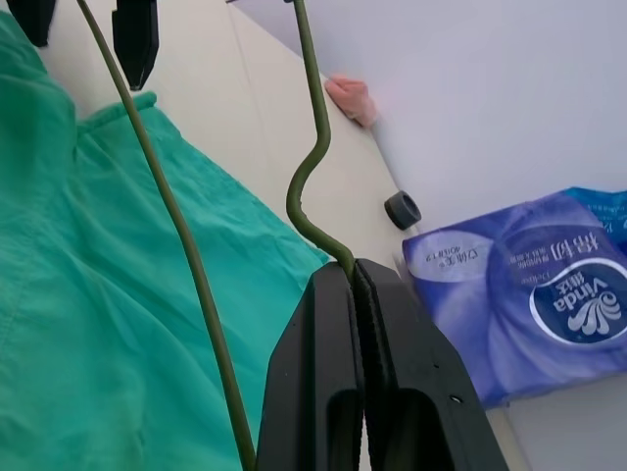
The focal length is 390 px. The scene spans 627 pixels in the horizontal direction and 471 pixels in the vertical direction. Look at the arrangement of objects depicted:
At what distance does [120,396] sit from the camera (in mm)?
186

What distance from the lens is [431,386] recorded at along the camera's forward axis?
61 millimetres

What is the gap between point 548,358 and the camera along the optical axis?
0.445 m

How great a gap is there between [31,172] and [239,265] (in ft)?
0.504

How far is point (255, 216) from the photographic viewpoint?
36.4cm

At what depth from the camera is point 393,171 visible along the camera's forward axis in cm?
81.2

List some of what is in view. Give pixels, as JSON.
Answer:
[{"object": "hanger", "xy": [312, 158]}]

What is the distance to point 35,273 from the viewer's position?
7.28 inches

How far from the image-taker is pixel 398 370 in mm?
62

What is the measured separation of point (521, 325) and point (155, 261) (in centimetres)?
43.0

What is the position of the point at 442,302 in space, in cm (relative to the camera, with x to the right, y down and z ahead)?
(17.5, 8.7, 50.7)

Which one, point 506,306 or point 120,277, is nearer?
point 120,277

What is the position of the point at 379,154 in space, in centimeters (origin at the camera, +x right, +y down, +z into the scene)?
(15.0, -17.4, 82.3)

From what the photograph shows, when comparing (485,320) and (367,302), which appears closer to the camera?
(367,302)

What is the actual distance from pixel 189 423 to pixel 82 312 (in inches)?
3.15

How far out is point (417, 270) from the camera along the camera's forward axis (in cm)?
53.6

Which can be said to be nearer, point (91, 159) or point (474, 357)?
point (91, 159)

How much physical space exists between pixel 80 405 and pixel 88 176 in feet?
0.461
